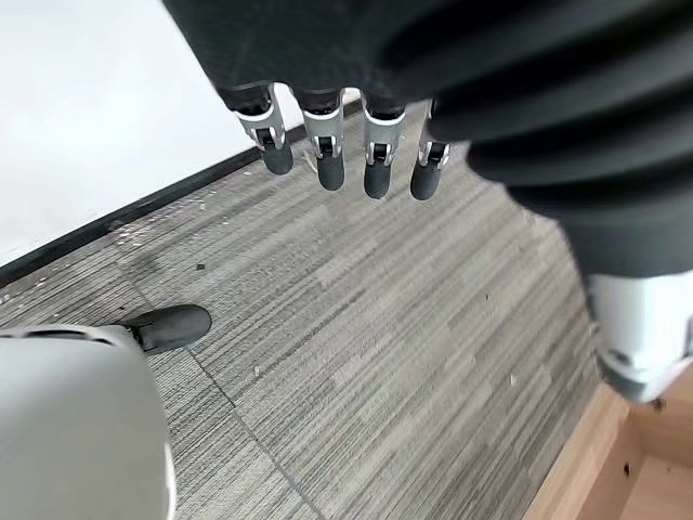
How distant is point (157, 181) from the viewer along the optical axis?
0.52 metres

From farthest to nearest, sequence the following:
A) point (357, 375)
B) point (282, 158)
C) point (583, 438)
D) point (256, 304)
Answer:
1. point (583, 438)
2. point (357, 375)
3. point (256, 304)
4. point (282, 158)

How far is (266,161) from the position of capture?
16.1cm

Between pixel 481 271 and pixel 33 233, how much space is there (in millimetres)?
930

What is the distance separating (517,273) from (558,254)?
0.25 metres

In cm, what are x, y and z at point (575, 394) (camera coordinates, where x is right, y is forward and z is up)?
(75.0, 116.4, -40.1)

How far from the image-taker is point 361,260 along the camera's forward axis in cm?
74.4

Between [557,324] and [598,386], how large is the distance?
1.064 ft

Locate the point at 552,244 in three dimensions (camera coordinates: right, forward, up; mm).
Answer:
(673, 1165, 112)

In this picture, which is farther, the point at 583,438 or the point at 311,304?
the point at 583,438

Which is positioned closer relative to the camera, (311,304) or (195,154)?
(195,154)

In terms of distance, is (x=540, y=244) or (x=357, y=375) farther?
(x=540, y=244)

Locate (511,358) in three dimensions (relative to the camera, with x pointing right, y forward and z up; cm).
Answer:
(45.8, 99.9, -23.7)

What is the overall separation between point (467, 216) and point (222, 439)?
784 millimetres

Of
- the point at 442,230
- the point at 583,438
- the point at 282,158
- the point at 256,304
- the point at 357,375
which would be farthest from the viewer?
the point at 583,438

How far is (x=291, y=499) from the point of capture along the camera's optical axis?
24.71 inches

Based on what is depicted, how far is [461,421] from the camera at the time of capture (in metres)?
0.87

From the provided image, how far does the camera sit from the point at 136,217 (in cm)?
53.4

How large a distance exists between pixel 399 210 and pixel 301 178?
0.25m

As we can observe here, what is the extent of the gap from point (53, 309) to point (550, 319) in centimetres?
125.0

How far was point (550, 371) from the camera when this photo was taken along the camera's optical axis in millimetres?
1099

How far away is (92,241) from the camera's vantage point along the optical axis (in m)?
0.51

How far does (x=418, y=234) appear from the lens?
839 millimetres
